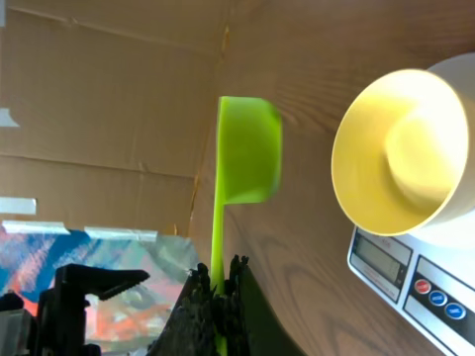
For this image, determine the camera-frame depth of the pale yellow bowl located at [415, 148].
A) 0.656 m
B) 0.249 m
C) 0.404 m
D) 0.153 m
B
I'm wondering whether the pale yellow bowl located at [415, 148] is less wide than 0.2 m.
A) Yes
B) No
A
